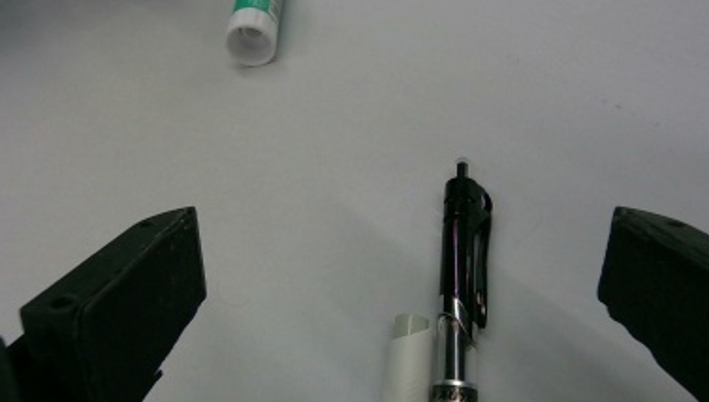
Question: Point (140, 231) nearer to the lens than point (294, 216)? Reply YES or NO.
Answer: YES

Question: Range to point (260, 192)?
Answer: Looks like 170 mm.

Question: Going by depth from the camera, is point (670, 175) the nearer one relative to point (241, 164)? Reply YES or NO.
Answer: YES

